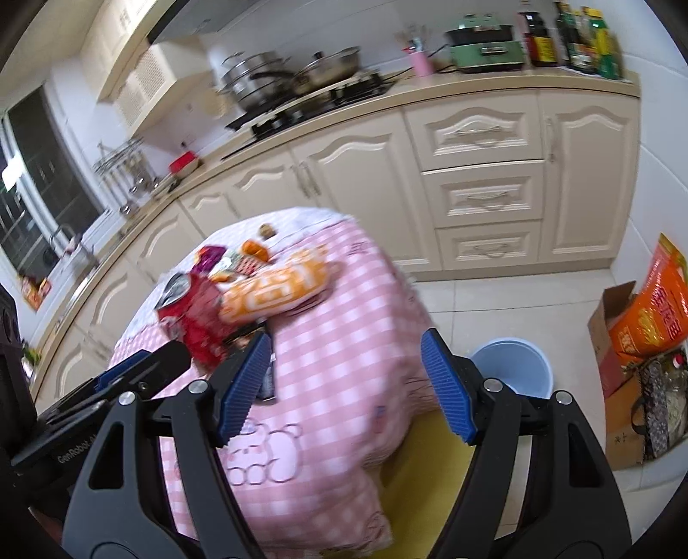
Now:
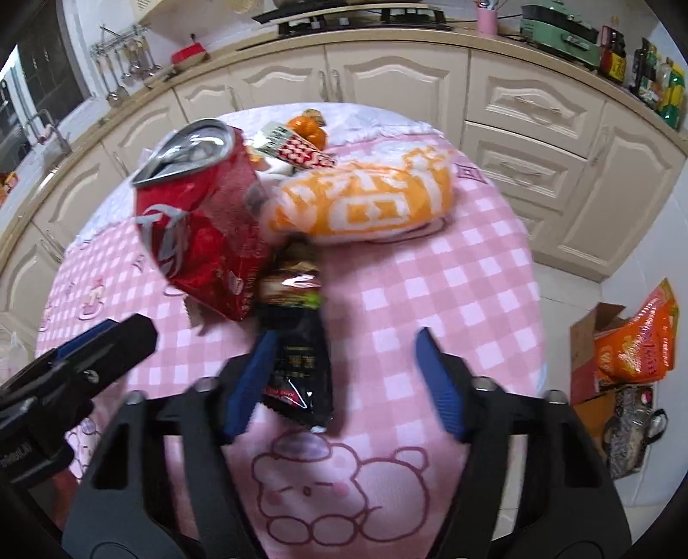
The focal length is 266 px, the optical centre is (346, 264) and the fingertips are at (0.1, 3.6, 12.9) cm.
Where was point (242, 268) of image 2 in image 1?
[219, 340]
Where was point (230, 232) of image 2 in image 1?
[208, 323]
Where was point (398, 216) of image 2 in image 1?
[285, 295]
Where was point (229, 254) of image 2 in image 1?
[210, 334]
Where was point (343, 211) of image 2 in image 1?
[252, 299]
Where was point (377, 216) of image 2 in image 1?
[272, 298]
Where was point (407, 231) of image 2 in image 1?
[301, 303]
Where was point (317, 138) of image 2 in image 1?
[261, 252]
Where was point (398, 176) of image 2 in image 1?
[284, 273]
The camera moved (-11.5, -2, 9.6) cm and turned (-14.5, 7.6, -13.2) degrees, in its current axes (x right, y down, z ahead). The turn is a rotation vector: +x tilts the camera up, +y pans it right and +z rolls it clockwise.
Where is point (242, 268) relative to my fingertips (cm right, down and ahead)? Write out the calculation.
Match in image 1: (219, 340)
Lens distortion: too large to triangulate
Depth: about 12.8 cm
Right of the camera: about -5.2 cm
Down from the camera: about 0.2 cm
From the fingertips = (right, down, depth) - fingertips = (-5.2, 0.2, 12.8) - (0.1, 3.6, 12.9) = (-5.3, -3.4, -0.1) cm
Would closing now pinch that exact spot? no
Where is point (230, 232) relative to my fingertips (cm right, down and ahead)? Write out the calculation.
Match in image 1: (208, 323)
Lens distortion: too large to triangulate
Depth: about 11.7 cm
Right of the camera: about -5.5 cm
Down from the camera: about -1.5 cm
From the fingertips = (right, down, depth) - fingertips = (-5.5, -1.5, 11.7) - (0.1, 3.6, 12.9) = (-5.6, -5.1, -1.2) cm
Would closing now pinch that exact spot? no
